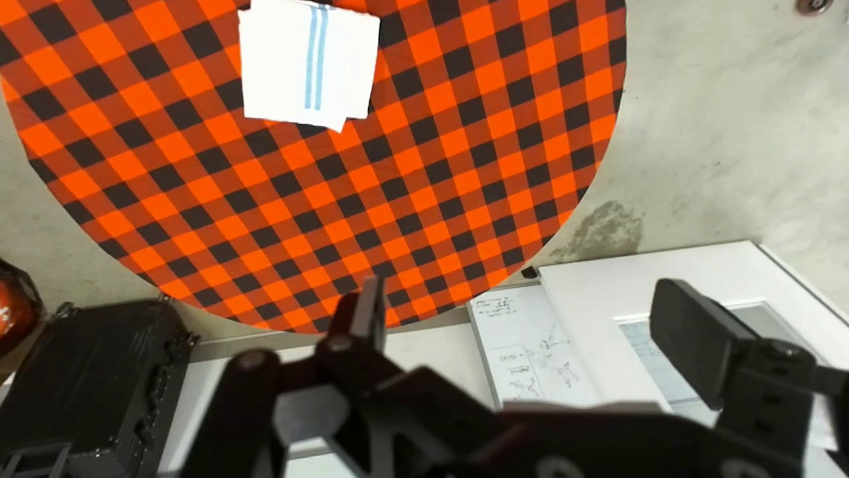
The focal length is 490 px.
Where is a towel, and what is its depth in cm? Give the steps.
Location: (308, 40)
Opposite edges: (242, 53), (373, 74)
Size in the image = sqrt((373 - 242)**2 + (74 - 53)**2) = 133 px
Physical size ~ 18.0 cm
Distance = focal length * physical size / size in the image = 490 * 18.0 / 133 = 66.3 cm
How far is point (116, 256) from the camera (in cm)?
83.0
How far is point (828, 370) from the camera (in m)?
0.117
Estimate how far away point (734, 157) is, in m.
1.728
